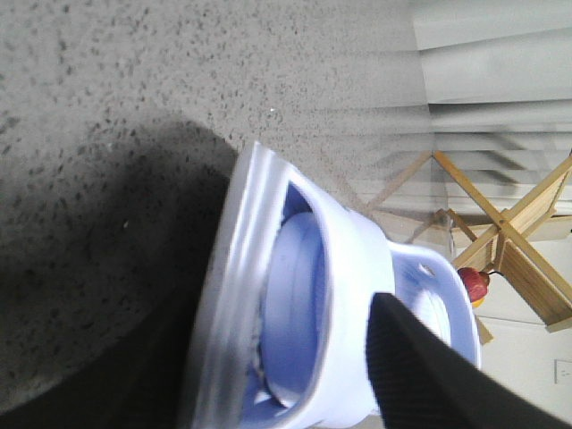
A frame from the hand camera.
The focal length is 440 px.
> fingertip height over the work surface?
approximately 2.2 in
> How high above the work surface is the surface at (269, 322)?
approximately 1.6 in
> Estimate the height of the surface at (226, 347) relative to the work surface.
approximately 2.0 in
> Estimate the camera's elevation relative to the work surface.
approximately 4.0 in
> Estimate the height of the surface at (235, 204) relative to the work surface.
approximately 1.8 in
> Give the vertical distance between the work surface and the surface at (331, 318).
approximately 2.5 in
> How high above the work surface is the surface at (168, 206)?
approximately 0.0 in
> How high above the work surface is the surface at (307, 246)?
approximately 1.9 in
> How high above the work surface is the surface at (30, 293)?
approximately 0.0 in
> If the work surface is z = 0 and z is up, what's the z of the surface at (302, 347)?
approximately 2.0 in
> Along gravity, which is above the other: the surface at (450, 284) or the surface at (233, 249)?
the surface at (450, 284)
